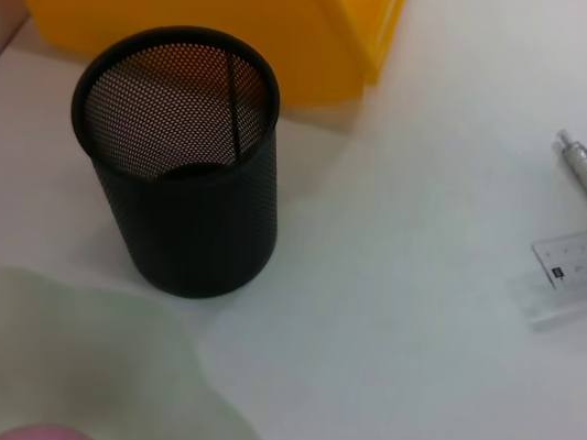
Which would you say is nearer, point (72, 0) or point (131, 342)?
point (131, 342)

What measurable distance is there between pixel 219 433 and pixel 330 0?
20.0cm

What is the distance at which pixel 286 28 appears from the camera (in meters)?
0.342

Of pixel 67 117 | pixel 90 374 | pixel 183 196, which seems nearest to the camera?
pixel 183 196

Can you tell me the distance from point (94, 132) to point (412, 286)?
0.567ft

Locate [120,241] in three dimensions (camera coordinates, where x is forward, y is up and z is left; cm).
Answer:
(35.6, -1.1, 9.1)

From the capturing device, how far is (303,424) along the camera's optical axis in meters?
0.308

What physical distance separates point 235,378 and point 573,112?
25.5 cm

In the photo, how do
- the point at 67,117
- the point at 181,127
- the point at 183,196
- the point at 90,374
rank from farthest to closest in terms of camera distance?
the point at 67,117 > the point at 181,127 > the point at 90,374 > the point at 183,196

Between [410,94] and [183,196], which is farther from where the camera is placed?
[410,94]

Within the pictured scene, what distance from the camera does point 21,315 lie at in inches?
11.25

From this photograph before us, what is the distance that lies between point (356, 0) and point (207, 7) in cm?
13.2

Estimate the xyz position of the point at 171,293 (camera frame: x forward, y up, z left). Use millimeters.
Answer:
(338, -37, 62)

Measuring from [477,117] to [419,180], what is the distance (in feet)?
0.198

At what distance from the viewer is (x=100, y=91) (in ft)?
0.945

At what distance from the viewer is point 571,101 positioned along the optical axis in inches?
16.11

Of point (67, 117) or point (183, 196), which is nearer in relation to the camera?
point (183, 196)

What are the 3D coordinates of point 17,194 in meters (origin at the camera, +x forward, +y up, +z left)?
(0.370, 0.014, 0.151)

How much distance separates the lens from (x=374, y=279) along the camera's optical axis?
34.6cm

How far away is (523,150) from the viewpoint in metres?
0.391

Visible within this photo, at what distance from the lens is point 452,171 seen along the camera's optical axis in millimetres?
382

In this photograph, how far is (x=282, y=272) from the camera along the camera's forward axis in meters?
0.348

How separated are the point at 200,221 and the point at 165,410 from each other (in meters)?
0.079
